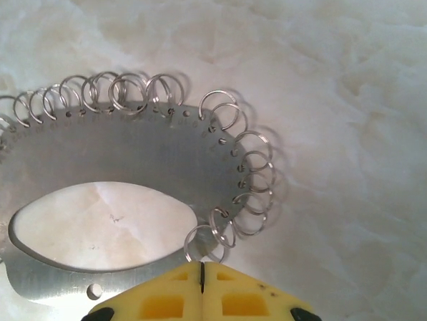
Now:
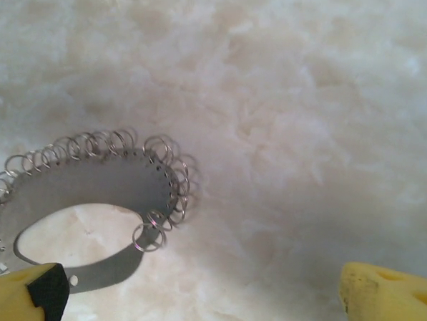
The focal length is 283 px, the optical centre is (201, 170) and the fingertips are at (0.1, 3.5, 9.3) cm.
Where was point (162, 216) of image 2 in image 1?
[228, 216]
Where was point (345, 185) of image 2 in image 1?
out of view
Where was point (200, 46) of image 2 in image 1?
out of view
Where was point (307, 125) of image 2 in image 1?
out of view
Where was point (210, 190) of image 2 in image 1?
[297, 175]
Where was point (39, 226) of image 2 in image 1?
[44, 204]
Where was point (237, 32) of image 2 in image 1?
out of view
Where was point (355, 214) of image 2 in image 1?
out of view
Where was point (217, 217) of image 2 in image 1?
[307, 215]
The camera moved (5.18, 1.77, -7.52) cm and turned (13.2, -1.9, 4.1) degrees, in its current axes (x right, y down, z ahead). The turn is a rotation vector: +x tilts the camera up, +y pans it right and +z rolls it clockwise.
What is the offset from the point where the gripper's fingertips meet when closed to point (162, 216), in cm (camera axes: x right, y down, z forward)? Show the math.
Same point in image 1: (228, 216)
Lens distortion: small
Corrected for the turn = (228, 216) rotated by (-13.2, 1.9, -4.1) degrees = (246, 284)
Shift in x = 246 - 162 = 84 px
Pixels from centre = 246 - 201 = 45 px
Depth = (focal length * move right - pixels from centre * move ahead) / shift = (283 * 5.18 - 45 * (-7.52)) / 84 = (1465.94 - (-338.4)) / 84 = 1804.34 / 84 = 21.5 cm
Right of the camera = (x - centre x) * depth / focal length = (162 - 201) * 21.5 / 283 = -3.0 cm
Down from the camera = (y - centre y) * depth / focal length = (216 - 170) * 21.5 / 283 = 3.5 cm
Offset = (right, down, depth) - fingertips = (-3.0, 3.5, 21.5) - (0.1, 3.5, 9.3) = (-3.1, 0.0, 12.2) cm
Would the fingertips close on that exact spot? no
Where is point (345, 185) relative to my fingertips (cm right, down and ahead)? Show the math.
Same point in image 1: out of view, so can't triangulate
Depth by eye ≈ 20.5 cm
Right of the camera = (x - centre x) * depth / focal length = (345 - 201) * 20.5 / 283 = 10.4 cm
Down from the camera = (y - centre y) * depth / focal length = (185 - 170) * 20.5 / 283 = 1.1 cm
Offset = (right, down, depth) - fingertips = (10.4, 1.1, 20.5) - (0.1, 3.5, 9.3) = (10.3, -2.4, 11.2) cm
Would the fingertips close on that exact spot? no
